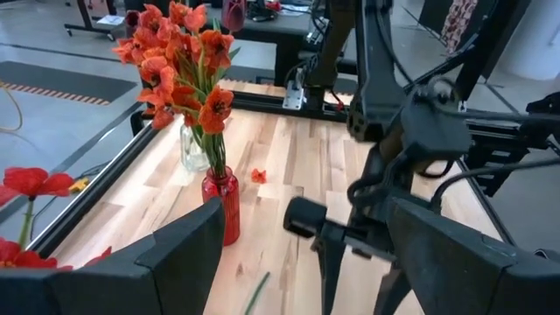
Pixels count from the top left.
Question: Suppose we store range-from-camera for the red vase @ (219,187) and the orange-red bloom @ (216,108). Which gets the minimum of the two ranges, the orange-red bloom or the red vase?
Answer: the orange-red bloom

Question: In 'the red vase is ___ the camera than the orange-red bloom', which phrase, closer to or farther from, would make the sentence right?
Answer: farther from

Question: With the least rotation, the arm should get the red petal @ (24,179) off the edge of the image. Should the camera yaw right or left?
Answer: right

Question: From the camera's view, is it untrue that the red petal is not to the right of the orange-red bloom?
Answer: no

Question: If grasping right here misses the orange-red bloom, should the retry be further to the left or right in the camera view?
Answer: left

